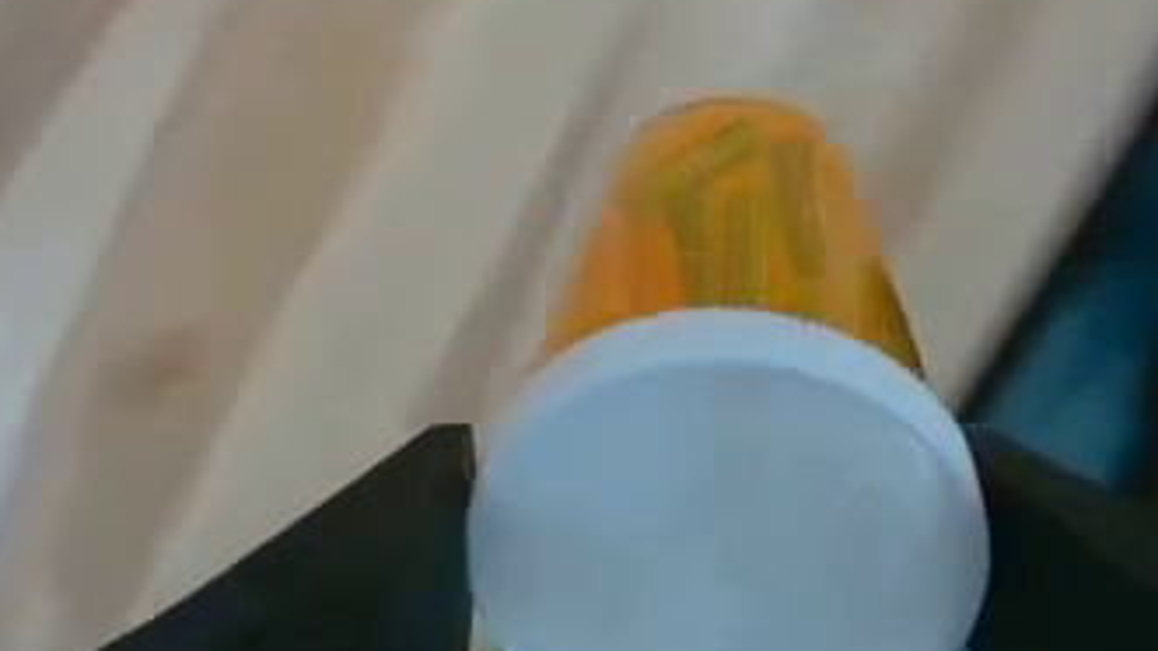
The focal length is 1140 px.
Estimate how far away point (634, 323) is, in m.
0.090
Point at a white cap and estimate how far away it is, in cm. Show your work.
Position in the image: (729, 544)
Edges: (478, 489), (986, 570)
Size in the image = sqrt((986 - 478)^2 + (570 - 489)^2) = 514 px
True size: about 4.2 cm
Depth = focal length * true size / size in the image = 1140 * 4.2 / 514 = 9.3 cm
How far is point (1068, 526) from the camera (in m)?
0.083
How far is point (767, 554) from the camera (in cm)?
9.1
